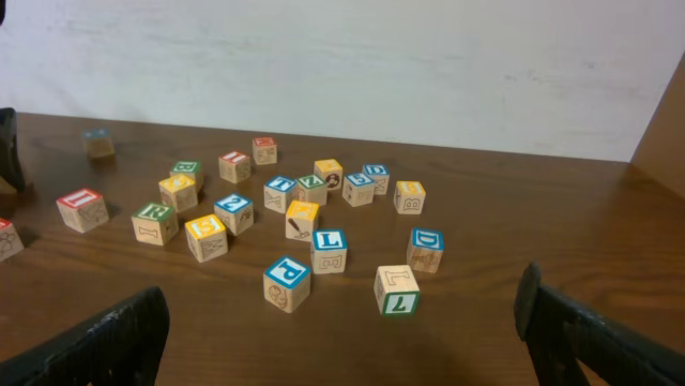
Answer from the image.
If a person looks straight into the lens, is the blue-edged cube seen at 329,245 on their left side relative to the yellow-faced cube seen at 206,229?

Yes

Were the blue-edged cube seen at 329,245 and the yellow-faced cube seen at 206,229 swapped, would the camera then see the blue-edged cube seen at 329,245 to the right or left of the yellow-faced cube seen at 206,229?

Left

